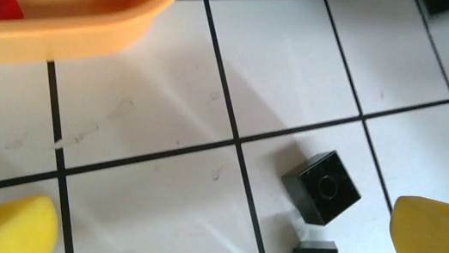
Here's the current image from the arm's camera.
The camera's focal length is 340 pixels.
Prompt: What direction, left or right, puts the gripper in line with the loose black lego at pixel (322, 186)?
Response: Right.

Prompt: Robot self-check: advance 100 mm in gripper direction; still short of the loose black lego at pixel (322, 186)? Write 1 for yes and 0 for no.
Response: 0

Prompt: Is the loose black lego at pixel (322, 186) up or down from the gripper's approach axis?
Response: Down.

